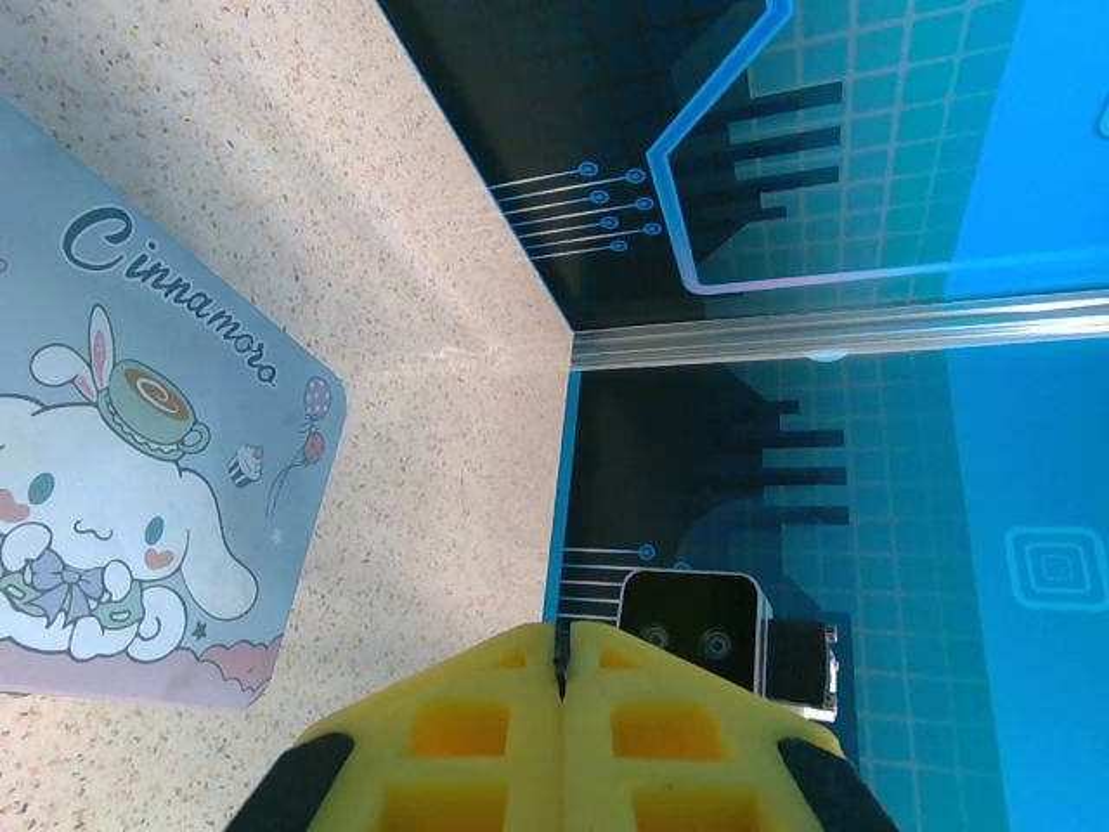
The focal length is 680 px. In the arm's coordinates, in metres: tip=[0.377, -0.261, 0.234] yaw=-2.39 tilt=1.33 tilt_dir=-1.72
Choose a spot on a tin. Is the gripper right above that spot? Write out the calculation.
Tin: pixel (137, 501)
Going straight down, the gripper lands: left of the picture
Gap right in the picture ~ 0.053 m
Gap up in the picture ~ 0.026 m
Picture right, in the arm's axes = (cos(yaw), sin(yaw)) = (cos(-2.39), sin(-2.39)) = (-0.731, -0.683)
Picture up, in the arm's axes = (-sin(yaw), cos(yaw)) = (0.683, -0.731)
Move = gap right * picture right + gap up * picture up = 0.053 * (-0.731, -0.683) + 0.026 * (0.683, -0.731) = (-0.021, -0.055) m
Target = tip + move = (0.377, -0.261) + (-0.021, -0.055) = (0.356, -0.316) m
Distance to move = sqrt((-0.021)**2 + (-0.055)**2) = 0.059 m
Lined up (within 0.02 m)? 0.059 >= 0.02, so no
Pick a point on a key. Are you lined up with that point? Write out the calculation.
Key: pixel (562, 659)
Going straight down, the gripper lands: left of the picture
Gap right in the picture ~ -0.015 m, after correcting for the viewing angle (in raw pixels, the point is right of the landing spot)
Gap up in the picture ~ 0.003 m
Picture right, in the arm's axes = (cos(yaw), sin(yaw)) = (cos(-2.39), sin(-2.39)) = (-0.731, -0.683)
Picture up, in the arm's axes = (-sin(yaw), cos(yaw)) = (0.683, -0.731)
Move = gap right * picture right + gap up * picture up = -0.015 * (-0.731, -0.683) + 0.003 * (0.683, -0.731) = (0.013, 0.008) m
Target = tip + move = (0.377, -0.261) + (0.013, 0.008) = (0.390, -0.253) m
Distance to move = sqrt(0.013**2 + 0.008**2) = 0.015 m
Lined up (within 0.02 m)? 0.015 < 0.02, so yes
